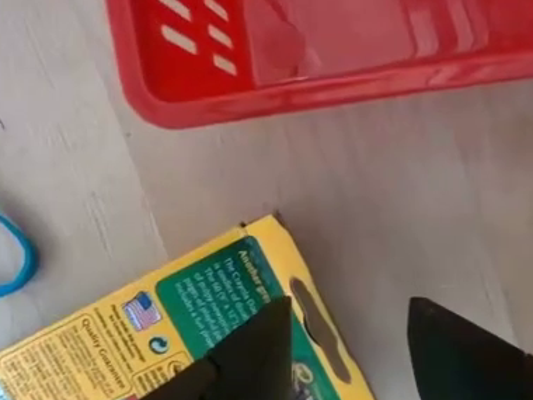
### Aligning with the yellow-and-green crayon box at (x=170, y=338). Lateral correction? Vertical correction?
Slide 5.2 centimetres to the left and 1.8 centimetres down.

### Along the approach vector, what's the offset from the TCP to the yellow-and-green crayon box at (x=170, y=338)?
Still 1.8 centimetres.

